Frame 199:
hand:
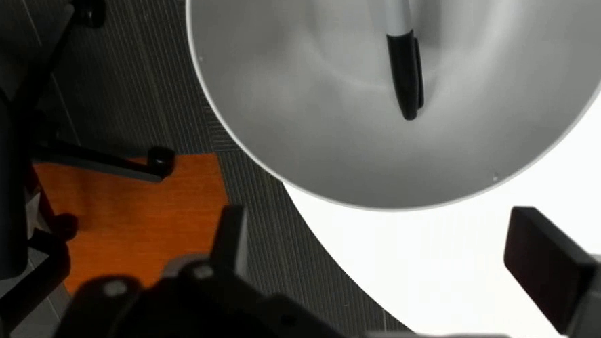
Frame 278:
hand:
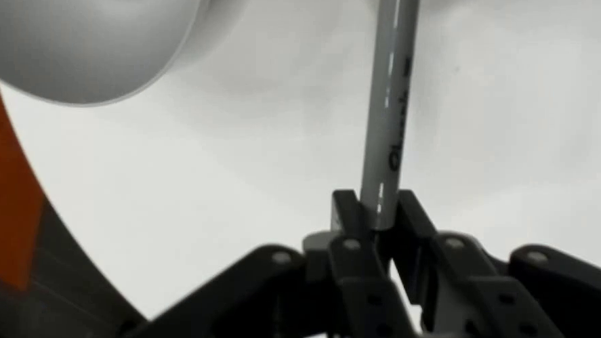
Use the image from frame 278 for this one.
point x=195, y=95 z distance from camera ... 31.5 centimetres
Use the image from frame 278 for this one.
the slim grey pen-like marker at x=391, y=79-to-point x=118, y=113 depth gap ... 19.4 centimetres
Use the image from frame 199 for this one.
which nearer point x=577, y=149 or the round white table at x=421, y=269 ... point x=577, y=149
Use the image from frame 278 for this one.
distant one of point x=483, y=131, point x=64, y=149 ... point x=64, y=149
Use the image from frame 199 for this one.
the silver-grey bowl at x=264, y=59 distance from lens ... 25.2 centimetres
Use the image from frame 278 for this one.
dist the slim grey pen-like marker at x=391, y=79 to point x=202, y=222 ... 25.4 centimetres
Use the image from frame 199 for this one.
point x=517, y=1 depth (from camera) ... 23.4 centimetres
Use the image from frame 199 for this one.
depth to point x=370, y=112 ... 27.5 centimetres
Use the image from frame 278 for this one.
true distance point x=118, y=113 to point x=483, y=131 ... 23.4 centimetres
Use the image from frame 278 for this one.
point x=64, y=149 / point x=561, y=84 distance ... 33.0 centimetres
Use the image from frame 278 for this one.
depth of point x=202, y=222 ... 36.9 centimetres
